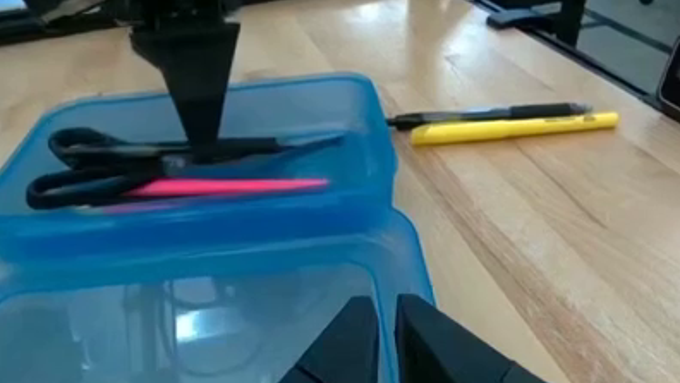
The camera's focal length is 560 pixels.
- Compare the spot at pixel [387, 292] with the spot at pixel [454, 119]: which one is closer to the camera?
a) the spot at pixel [387, 292]
b) the spot at pixel [454, 119]
- a
- Compare the spot at pixel [643, 352] with the spot at pixel [407, 284]: which one is closer to the camera?
a) the spot at pixel [643, 352]
b) the spot at pixel [407, 284]
- a
- Compare the spot at pixel [373, 7] with the spot at pixel [88, 342]: which one is closer to the camera?
a) the spot at pixel [373, 7]
b) the spot at pixel [88, 342]
- b
